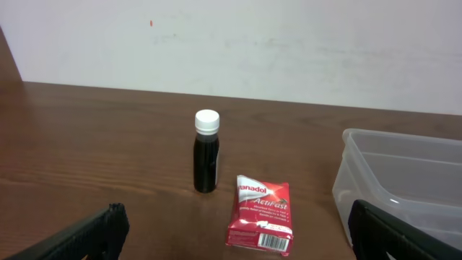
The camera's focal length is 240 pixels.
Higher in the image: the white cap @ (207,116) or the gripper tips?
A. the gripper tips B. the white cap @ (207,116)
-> B
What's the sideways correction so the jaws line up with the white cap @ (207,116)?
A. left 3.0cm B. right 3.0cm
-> A
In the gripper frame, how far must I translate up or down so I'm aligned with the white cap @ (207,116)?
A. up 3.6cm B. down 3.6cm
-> B
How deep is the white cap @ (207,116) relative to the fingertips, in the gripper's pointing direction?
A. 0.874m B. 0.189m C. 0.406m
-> B
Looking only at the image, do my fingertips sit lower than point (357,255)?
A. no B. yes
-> A
